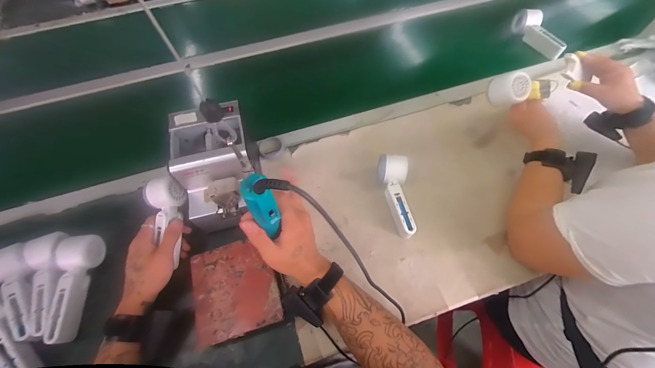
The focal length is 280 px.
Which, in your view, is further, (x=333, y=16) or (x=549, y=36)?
(x=333, y=16)

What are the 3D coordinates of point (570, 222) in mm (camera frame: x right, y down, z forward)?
(320, 51, 374)

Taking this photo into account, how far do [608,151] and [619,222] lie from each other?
31.9 centimetres

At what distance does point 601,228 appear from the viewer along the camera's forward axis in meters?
0.346

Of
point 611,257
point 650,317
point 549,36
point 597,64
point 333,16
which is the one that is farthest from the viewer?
point 333,16

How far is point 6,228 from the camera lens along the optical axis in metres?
0.523

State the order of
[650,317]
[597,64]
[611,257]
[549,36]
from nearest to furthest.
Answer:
1. [611,257]
2. [650,317]
3. [597,64]
4. [549,36]

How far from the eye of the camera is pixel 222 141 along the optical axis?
18.53 inches

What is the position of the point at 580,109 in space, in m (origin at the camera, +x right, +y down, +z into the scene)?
(0.565, -0.166, 0.634)

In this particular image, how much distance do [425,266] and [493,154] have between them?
0.284 m

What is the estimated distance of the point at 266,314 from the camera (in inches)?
17.03

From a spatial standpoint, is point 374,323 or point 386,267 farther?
point 386,267

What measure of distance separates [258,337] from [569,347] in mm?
526

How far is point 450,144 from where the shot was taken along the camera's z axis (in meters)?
0.604

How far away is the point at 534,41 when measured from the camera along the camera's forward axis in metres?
0.734

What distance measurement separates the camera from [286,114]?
68.0 centimetres

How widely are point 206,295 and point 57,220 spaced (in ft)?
1.065

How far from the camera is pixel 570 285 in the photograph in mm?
474

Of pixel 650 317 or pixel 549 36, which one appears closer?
pixel 650 317

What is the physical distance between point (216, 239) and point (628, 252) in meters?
0.615

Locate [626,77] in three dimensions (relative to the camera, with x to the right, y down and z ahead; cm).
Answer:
(51.8, -18.4, 49.1)

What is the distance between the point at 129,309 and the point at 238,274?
0.159m

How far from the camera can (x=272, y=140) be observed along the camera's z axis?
2.034 feet
